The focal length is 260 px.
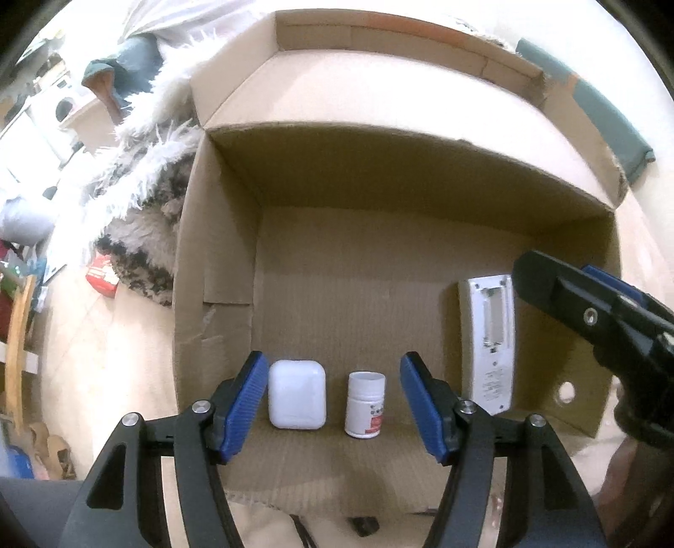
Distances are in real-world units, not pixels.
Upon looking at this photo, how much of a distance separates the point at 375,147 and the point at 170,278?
202mm

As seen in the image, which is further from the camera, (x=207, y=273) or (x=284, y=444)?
(x=284, y=444)

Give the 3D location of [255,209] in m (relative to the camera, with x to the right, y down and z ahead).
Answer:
(-0.059, -0.057, 0.182)

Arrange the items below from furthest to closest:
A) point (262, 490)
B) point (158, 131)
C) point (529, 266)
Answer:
point (158, 131), point (262, 490), point (529, 266)

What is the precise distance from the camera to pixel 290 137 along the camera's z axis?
0.340 feet

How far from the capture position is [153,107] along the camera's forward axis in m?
0.144

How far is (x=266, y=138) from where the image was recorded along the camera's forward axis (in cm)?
10.4

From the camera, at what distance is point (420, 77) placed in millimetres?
134

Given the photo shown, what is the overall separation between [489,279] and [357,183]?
12.5cm

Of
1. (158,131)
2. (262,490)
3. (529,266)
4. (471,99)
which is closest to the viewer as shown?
(529,266)

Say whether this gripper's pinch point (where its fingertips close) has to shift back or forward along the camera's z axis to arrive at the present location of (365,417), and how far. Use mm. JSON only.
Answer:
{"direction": "forward", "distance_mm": 34}

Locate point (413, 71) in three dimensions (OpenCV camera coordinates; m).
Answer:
(0.060, -0.162, 0.139)

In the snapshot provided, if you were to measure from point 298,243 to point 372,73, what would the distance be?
5.45 inches

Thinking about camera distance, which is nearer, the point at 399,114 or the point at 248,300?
the point at 399,114

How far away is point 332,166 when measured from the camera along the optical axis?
0.131 metres

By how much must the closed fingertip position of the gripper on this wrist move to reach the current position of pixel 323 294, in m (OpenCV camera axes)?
(-0.008, -0.029, 0.065)

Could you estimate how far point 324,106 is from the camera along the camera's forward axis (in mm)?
102

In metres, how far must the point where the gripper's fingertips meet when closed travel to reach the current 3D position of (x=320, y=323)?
0.064

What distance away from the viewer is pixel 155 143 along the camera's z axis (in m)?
0.154

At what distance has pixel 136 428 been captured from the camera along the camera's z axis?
2.11 inches

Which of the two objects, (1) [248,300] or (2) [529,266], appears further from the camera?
(1) [248,300]

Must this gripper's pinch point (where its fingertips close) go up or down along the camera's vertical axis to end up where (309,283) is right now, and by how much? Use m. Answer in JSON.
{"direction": "up", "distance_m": 0.037}

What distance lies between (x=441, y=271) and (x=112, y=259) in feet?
1.035

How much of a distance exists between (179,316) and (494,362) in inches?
8.47

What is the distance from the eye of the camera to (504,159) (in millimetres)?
99

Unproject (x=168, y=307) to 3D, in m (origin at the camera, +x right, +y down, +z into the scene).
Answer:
(-0.160, 0.020, 0.213)

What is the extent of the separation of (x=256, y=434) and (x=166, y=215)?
0.178 metres
